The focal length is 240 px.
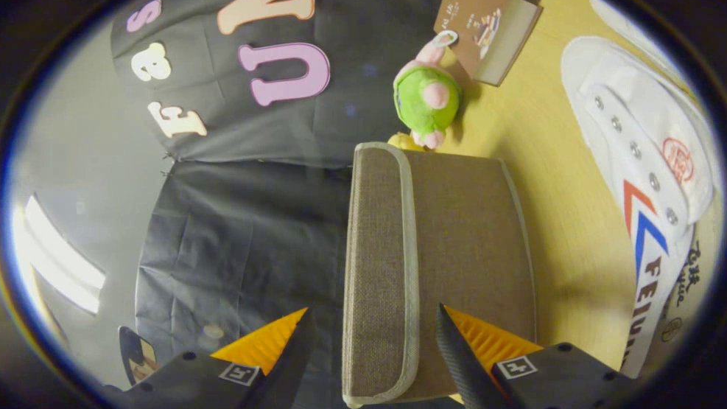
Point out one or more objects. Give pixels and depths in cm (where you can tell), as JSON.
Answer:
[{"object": "storage box", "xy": [441, 267], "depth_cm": 17.0}, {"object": "bright strip lamp", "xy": [63, 256]}, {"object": "bench", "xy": [563, 238], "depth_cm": 15.5}]

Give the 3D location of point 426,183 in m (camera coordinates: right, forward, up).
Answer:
(0.057, 0.213, 0.022)

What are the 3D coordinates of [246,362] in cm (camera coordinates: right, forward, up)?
(-5.2, 7.2, -7.6)

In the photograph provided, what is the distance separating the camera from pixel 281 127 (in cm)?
93.0

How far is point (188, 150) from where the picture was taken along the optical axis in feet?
3.61

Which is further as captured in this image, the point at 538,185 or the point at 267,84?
the point at 267,84

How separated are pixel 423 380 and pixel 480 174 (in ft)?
0.73

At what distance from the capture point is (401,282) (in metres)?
0.16

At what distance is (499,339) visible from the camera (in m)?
0.09

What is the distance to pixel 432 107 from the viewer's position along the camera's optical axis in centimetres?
31.6

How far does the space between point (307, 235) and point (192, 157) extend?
0.96 meters

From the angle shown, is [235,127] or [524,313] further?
[235,127]

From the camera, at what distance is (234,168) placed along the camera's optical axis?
1.11 m

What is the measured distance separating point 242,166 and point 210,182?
202mm

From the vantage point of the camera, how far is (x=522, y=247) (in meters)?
0.19

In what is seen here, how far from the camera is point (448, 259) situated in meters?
0.17

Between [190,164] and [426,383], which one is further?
[190,164]

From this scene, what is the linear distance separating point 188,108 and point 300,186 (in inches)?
28.87
